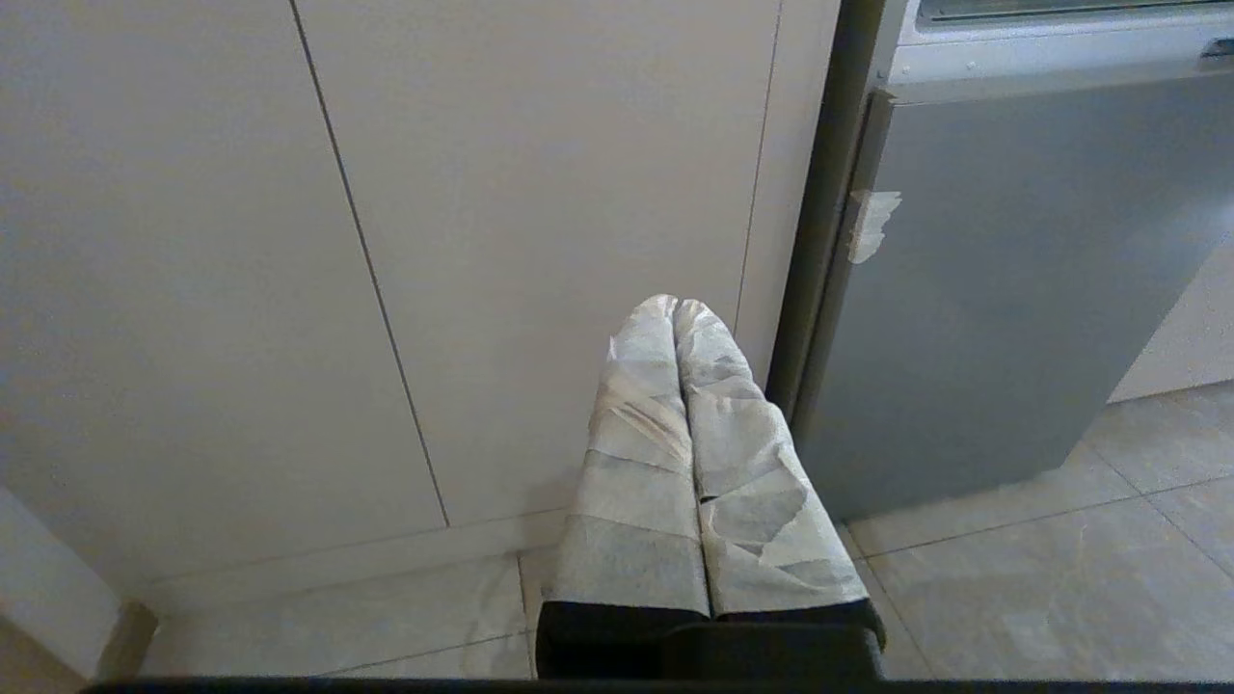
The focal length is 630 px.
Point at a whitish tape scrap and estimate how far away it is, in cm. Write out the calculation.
Pixel: (880, 203)
Edge pixels: (872, 255), (877, 191)
Apparent size = √((877 - 872)² + (255 - 191)²) = 64 px
Real size ≈ 7.5 cm
Distance = focal length × real size / apparent size = 630 × 7.5 / 64 = 73.8 cm
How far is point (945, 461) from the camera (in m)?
1.089
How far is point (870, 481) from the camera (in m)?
1.073
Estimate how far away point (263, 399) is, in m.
0.775
